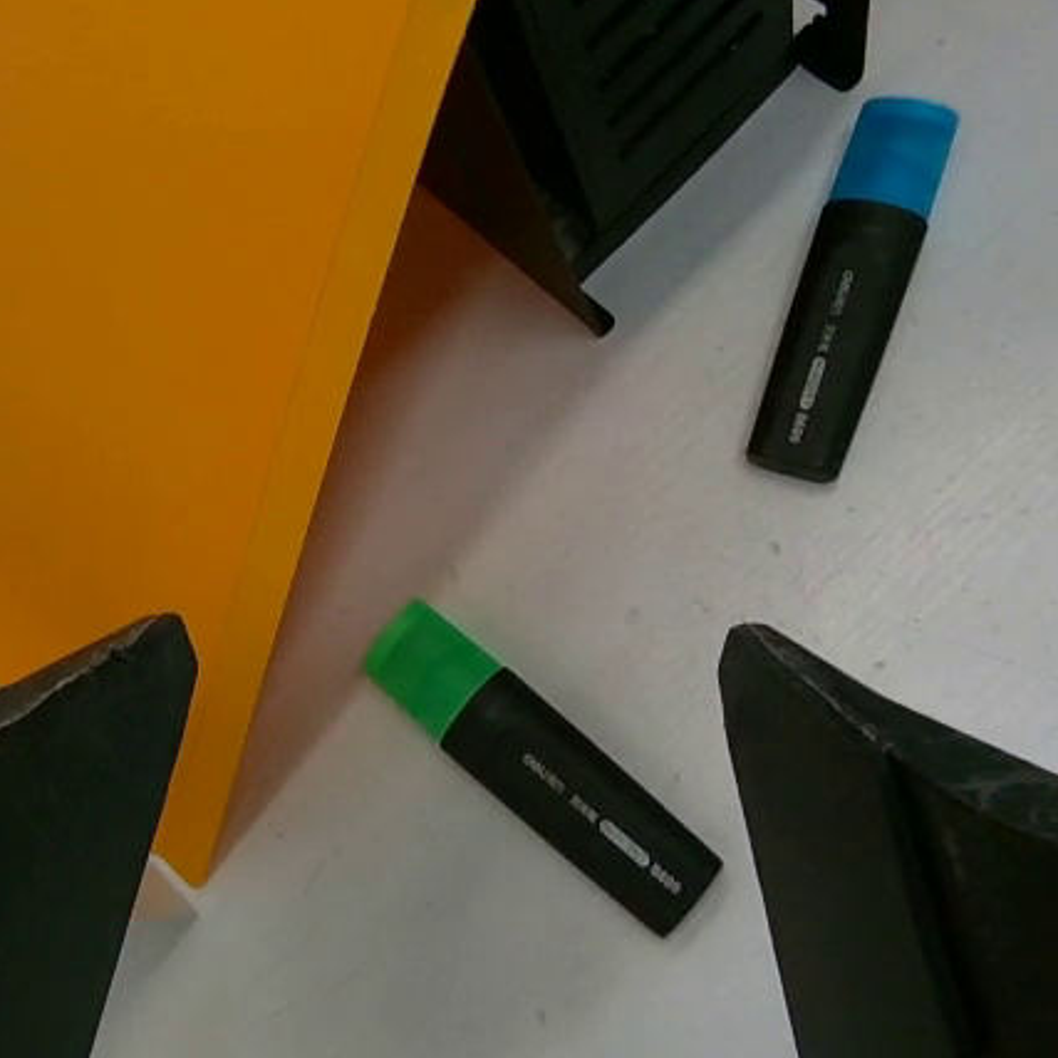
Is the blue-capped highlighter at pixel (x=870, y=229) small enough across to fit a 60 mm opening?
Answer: Yep
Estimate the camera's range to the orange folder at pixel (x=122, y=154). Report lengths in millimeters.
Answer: Roughly 222 mm
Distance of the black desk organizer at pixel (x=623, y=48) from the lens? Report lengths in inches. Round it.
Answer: Roughly 9 in
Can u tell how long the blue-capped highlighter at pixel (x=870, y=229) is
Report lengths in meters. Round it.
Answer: Roughly 0.11 m
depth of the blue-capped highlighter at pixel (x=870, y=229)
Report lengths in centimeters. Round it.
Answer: Roughly 25 cm
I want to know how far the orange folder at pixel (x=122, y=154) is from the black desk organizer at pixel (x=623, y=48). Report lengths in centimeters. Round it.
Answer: Roughly 12 cm
